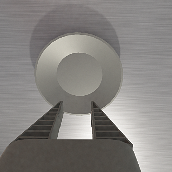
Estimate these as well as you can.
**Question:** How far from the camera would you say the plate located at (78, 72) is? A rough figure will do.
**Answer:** Looking through the camera, the plate located at (78, 72) is about 24 centimetres away.

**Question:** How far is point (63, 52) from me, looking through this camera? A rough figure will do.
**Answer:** Relative to the camera, point (63, 52) sits at a depth of 22 centimetres.

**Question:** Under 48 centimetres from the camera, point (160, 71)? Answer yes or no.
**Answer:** Yes

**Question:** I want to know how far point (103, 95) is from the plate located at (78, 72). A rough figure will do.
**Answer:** The 3D distance between point (103, 95) and the plate located at (78, 72) comes to 6 centimetres.

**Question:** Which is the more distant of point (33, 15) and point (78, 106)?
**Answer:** Given point (33, 15) and point (78, 106), the farther one from the lens is point (78, 106).

